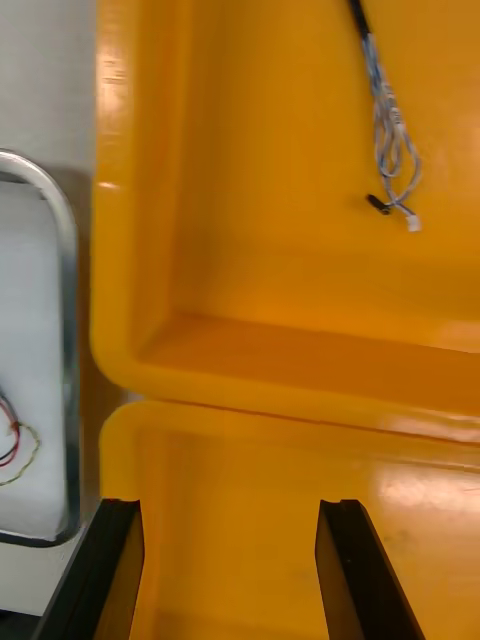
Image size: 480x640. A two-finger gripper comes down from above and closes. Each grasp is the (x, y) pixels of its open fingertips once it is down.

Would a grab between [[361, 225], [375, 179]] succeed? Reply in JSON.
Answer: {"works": true}

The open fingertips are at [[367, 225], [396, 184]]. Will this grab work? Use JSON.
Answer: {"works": true}

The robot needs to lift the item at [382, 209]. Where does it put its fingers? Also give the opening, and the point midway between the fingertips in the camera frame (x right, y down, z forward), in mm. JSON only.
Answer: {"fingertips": [[363, 233], [392, 172]], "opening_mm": 33, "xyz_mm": [75, -60, 203]}

